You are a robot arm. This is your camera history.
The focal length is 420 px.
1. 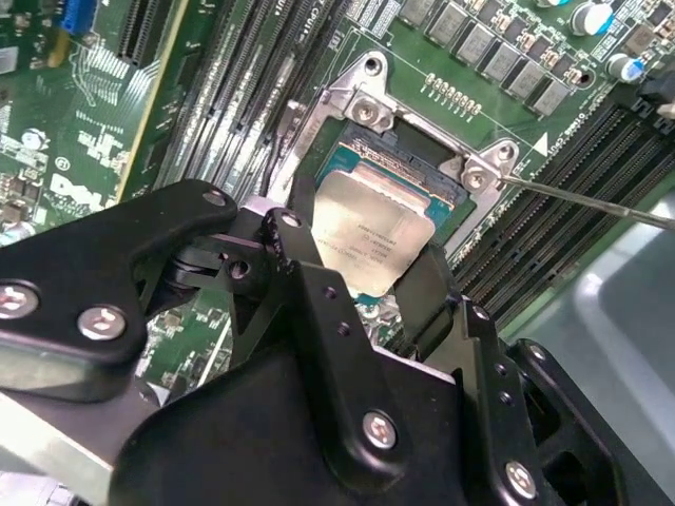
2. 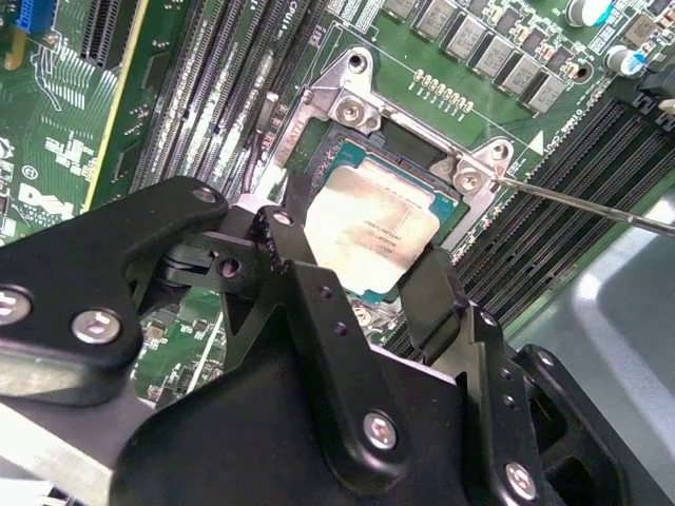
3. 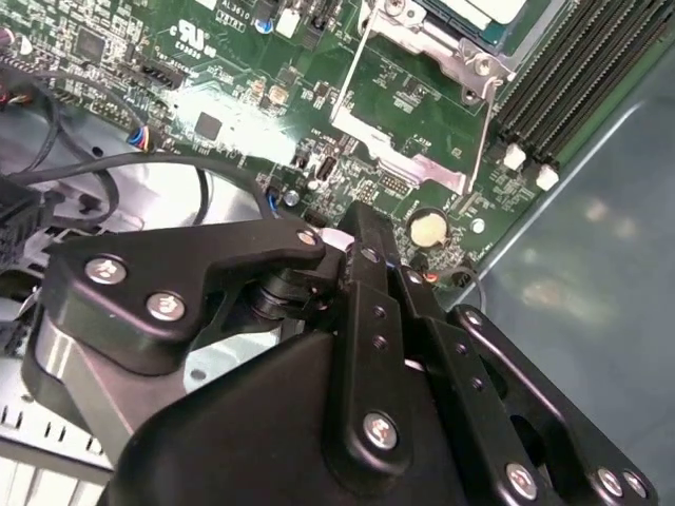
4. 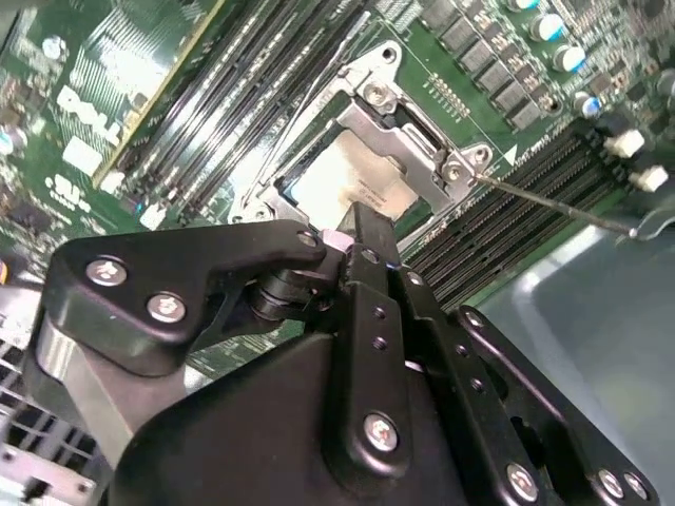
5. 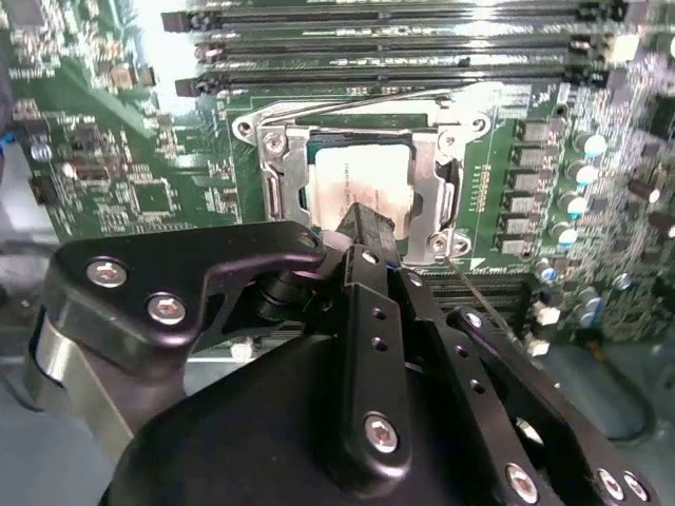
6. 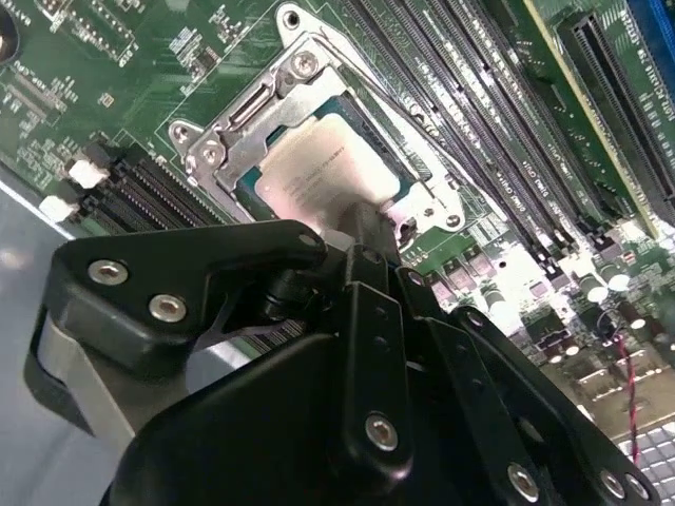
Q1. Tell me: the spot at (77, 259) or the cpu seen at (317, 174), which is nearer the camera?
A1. The spot at (77, 259).

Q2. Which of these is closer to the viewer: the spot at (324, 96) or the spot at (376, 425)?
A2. The spot at (376, 425).

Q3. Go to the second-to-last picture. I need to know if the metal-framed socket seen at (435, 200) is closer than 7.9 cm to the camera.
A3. Nope.

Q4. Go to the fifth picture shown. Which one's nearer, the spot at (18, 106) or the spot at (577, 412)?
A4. The spot at (577, 412).

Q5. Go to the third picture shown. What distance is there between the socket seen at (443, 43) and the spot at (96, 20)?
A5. 15.0 cm.

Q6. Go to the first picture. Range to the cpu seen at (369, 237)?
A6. 14.9 cm.

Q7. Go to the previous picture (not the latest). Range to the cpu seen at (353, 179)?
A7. 17.3 cm.

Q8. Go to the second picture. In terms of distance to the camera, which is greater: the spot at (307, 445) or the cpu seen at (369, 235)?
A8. The cpu seen at (369, 235).

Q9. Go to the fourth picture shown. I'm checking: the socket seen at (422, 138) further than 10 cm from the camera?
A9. Yep.

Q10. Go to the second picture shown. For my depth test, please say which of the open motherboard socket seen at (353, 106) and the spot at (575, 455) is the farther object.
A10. The open motherboard socket seen at (353, 106).

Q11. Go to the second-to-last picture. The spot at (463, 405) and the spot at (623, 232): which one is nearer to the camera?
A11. The spot at (463, 405).

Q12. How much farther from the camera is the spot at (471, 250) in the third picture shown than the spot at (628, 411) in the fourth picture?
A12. 9.8 cm.

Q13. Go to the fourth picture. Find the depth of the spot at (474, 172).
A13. 17.7 cm.

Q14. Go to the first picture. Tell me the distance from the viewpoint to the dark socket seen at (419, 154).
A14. 14.9 cm.

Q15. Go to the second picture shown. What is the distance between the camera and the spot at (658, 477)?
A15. 11.7 cm.

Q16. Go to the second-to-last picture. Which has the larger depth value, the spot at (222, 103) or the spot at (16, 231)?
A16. The spot at (16, 231).

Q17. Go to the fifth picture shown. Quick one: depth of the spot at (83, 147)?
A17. 16.6 cm.

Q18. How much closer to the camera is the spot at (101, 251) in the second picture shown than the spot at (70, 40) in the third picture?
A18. 10.7 cm.

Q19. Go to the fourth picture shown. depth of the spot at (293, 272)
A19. 11.2 cm.

